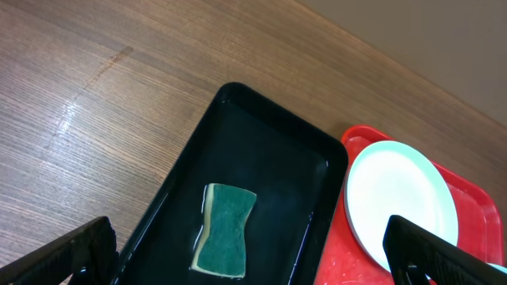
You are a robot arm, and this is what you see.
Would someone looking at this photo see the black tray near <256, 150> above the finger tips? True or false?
True.

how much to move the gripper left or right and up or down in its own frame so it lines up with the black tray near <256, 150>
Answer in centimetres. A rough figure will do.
The in-plane displacement from the gripper axis to the black tray near <256, 150> amounts to 1 centimetre to the right and 10 centimetres down.

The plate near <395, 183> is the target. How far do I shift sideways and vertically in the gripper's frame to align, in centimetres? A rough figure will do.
Aligning the claw with the plate near <395, 183> in the gripper frame takes 22 centimetres to the right and 17 centimetres down.

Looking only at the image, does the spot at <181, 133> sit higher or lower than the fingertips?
The spot at <181, 133> is higher in the image.

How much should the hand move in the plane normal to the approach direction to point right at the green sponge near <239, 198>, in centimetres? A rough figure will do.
The gripper should go 1 centimetre to the left and 12 centimetres down.

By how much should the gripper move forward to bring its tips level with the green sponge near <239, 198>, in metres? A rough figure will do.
Still 0.16 metres.

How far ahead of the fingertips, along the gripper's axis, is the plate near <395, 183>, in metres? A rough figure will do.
That'd be 0.26 metres.

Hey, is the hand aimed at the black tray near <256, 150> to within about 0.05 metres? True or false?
false

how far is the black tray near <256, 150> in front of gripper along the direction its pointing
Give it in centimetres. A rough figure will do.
Roughly 24 centimetres ahead of the tips.

